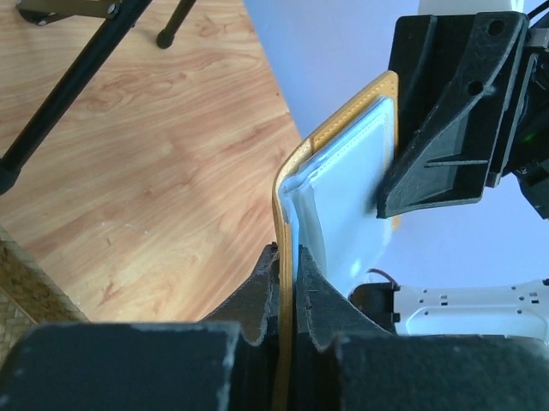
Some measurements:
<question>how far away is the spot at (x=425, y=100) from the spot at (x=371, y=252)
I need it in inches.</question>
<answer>3.6 inches</answer>
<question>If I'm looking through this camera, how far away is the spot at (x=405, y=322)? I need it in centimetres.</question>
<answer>48.5 centimetres</answer>
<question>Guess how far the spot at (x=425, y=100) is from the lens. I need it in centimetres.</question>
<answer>20.4 centimetres</answer>
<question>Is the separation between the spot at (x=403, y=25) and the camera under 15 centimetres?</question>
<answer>nope</answer>
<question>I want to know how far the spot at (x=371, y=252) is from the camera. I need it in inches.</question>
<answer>7.5 inches</answer>
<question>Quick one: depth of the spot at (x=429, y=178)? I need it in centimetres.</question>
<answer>18.3 centimetres</answer>
